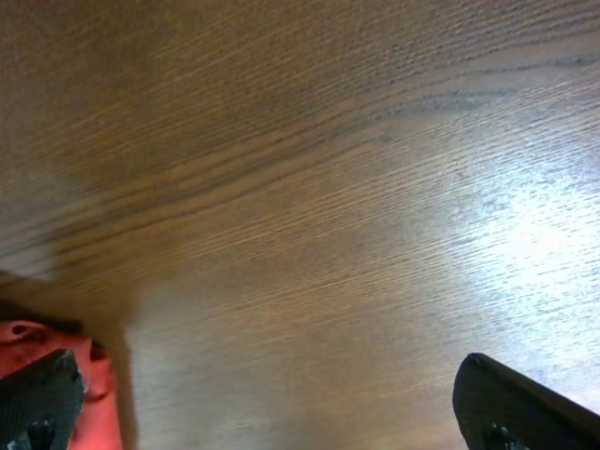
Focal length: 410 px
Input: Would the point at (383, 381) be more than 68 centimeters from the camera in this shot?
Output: no
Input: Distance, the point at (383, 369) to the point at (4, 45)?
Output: 29.5 centimeters
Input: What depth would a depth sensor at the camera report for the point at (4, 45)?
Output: 18.9 centimeters
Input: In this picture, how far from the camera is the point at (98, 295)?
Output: 25.7 centimeters
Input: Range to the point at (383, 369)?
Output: 28.6 centimeters
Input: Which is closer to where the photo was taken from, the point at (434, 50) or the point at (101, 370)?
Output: the point at (434, 50)
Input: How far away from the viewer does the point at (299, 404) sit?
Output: 30.3 centimeters
